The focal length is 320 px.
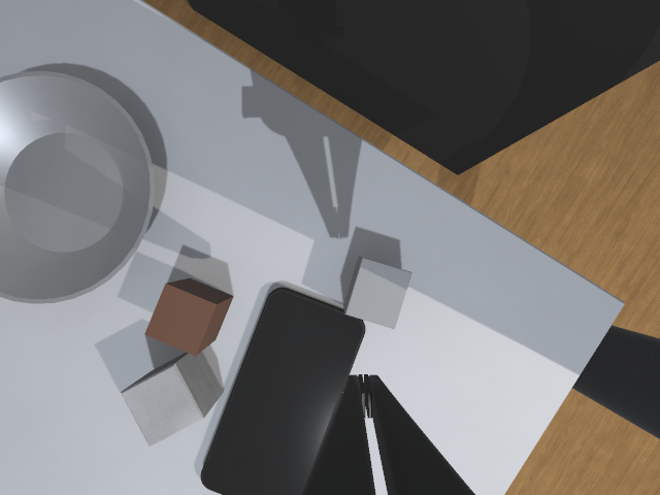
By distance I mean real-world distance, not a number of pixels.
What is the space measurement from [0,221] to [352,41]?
690mm

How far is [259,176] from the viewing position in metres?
0.23

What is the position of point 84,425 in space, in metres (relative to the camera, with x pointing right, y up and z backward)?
(-0.180, -0.130, -0.236)

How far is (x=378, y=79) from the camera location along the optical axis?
76.9cm

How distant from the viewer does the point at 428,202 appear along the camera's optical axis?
0.23 metres

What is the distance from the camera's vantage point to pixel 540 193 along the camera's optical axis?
1002 mm

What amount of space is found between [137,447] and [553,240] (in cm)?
114.5

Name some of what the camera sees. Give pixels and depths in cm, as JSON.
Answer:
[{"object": "cube", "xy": [172, 396], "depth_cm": 19.7}, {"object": "block", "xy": [376, 292], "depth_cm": 20.4}, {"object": "plate", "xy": [67, 187], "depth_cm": 23.2}, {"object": "phone", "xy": [283, 397], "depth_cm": 22.7}]

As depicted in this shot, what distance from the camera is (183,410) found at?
197 millimetres

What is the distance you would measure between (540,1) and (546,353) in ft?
1.42

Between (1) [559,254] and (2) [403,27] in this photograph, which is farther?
(1) [559,254]

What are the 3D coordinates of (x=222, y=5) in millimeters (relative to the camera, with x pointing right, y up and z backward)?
(-293, 658, -877)

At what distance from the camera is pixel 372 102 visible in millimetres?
889

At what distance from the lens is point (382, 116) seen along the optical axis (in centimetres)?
93.1

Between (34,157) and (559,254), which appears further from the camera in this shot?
(559,254)

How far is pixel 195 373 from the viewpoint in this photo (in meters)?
0.21

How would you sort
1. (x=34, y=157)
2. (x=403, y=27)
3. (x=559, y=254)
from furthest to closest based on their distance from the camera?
1. (x=559, y=254)
2. (x=403, y=27)
3. (x=34, y=157)

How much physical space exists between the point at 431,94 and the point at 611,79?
0.33 meters
